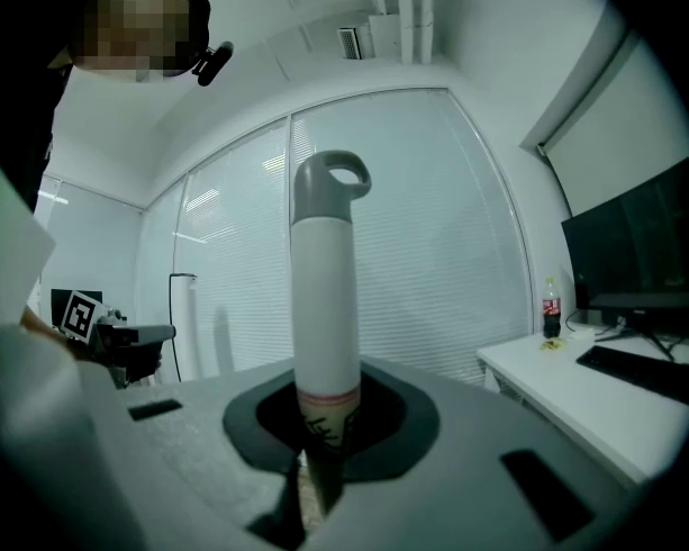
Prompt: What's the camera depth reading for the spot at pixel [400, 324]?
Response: 27.3 in

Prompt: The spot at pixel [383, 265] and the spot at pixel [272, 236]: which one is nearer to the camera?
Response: The spot at pixel [383, 265]

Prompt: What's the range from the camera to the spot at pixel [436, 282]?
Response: 26.4 in

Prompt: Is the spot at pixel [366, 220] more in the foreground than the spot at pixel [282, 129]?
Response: Yes

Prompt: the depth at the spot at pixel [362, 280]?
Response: 29.1 in

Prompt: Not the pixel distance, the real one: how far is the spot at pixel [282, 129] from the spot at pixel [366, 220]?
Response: 35.3 in

